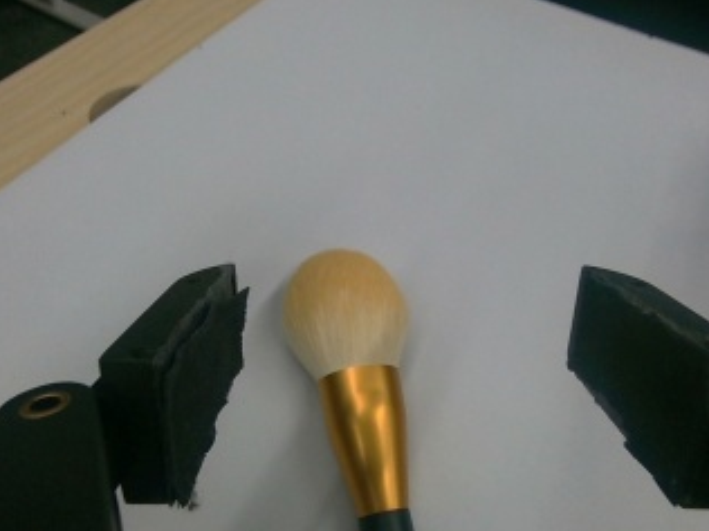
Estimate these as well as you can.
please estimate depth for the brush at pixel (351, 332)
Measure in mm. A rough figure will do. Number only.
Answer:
172
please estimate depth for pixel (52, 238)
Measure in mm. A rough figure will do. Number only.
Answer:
218
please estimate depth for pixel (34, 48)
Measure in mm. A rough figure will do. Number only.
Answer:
1410
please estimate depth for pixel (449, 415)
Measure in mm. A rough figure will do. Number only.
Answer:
187
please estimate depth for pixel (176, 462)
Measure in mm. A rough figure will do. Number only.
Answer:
70
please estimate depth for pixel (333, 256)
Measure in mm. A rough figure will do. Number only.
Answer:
186
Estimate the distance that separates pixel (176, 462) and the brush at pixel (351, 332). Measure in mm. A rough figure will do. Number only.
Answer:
105
